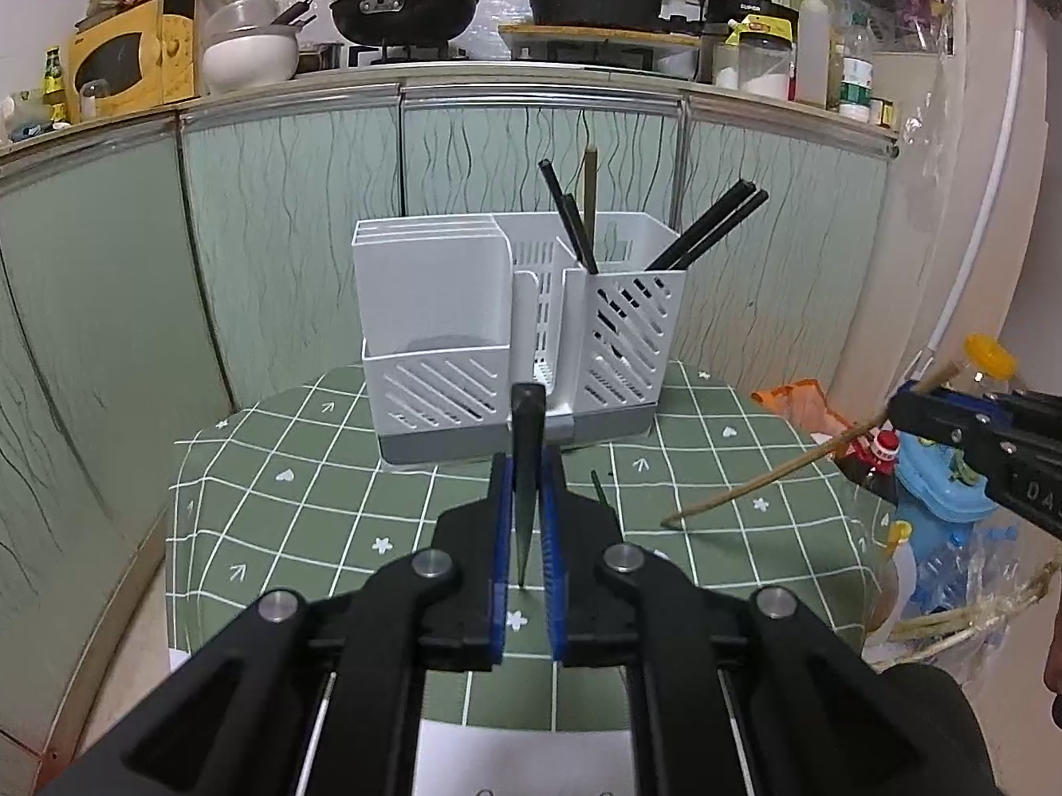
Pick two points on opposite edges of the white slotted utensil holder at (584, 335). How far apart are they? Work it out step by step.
Actual span ≈ 23.7 cm
Opposite edges: (365, 344), (677, 321)
Span in the image = sqrt((677 - 365)^2 + (344 - 321)^2) = 313 px
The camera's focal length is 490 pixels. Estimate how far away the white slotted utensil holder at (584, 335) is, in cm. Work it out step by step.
Depth = focal length * actual span / span in the image = 490 * 23.7 / 313 = 37.1 cm
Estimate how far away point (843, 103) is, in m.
0.70
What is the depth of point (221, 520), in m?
0.31
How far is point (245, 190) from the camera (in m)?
0.76
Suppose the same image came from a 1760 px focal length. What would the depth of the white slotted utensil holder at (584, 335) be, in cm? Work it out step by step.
Depth = focal length * actual span / span in the image = 1760 * 23.7 / 313 = 133.3 cm
